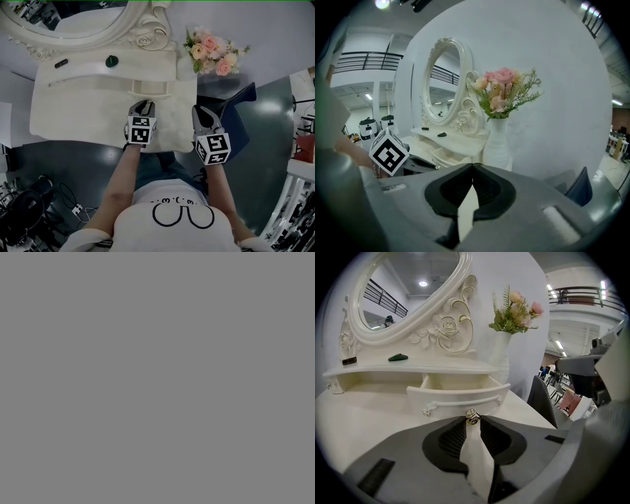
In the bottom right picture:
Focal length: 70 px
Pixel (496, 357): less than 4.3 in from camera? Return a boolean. False
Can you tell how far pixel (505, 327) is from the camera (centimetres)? Roughly 19.1 cm.
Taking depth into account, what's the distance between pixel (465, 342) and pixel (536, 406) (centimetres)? Roughly 47.4 cm.
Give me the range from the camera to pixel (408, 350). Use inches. Roughly 7.5 in.
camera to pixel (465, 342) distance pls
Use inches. Roughly 9.7 in.
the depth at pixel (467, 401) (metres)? Roughly 0.107 m.
